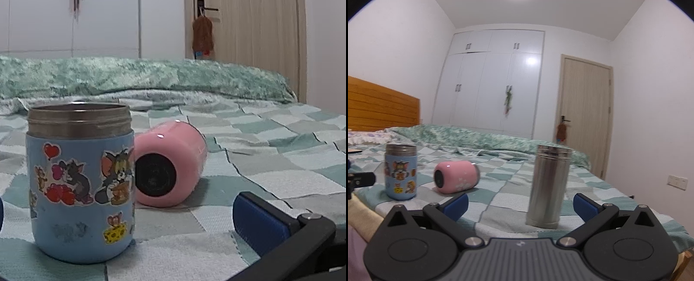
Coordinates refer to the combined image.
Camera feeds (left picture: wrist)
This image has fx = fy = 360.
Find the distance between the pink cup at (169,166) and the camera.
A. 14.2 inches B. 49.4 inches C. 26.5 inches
A.
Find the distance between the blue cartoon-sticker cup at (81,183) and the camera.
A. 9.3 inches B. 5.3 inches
A.
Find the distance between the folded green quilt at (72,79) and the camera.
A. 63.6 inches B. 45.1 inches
B.
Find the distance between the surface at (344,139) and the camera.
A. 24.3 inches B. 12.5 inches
A.
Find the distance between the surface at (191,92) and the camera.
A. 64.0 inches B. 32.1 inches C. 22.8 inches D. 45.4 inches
D.
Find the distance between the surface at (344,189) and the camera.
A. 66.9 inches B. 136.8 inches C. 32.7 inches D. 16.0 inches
D.
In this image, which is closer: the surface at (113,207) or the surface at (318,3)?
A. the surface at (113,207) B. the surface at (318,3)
A.
